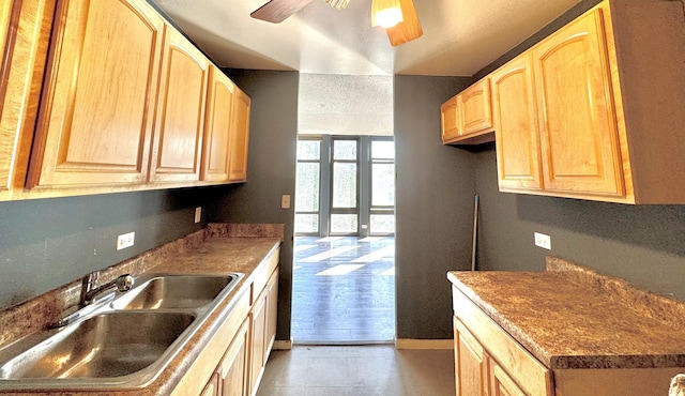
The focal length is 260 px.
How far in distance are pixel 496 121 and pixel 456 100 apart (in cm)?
59

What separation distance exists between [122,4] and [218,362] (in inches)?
54.1

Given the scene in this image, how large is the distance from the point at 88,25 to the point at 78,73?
0.16 metres

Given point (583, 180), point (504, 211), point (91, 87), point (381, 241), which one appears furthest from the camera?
point (381, 241)

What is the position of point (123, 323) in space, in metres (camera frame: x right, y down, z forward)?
(-0.88, 0.50, 1.05)

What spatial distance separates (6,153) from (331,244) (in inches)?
251

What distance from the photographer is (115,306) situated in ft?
3.74

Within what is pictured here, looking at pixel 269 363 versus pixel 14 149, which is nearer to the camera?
pixel 14 149

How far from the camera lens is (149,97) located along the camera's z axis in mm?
1071

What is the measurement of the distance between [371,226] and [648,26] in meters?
7.07

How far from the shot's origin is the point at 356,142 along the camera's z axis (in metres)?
7.91

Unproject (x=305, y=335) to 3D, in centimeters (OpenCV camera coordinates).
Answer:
(-37, 138, 263)

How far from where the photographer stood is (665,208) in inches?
42.8

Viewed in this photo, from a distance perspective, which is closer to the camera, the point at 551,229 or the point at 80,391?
the point at 80,391

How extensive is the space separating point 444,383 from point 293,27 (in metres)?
2.81

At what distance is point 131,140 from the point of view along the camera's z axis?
38.8 inches

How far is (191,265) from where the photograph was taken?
162 cm

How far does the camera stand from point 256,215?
8.04 ft

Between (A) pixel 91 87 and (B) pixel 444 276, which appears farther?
(B) pixel 444 276

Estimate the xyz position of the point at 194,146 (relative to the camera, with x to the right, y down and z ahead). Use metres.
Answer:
(-0.84, -0.29, 1.48)

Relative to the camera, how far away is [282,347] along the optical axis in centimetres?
237

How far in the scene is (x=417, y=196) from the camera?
8.29 feet

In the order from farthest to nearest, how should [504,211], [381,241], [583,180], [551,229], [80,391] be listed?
[381,241], [504,211], [551,229], [583,180], [80,391]
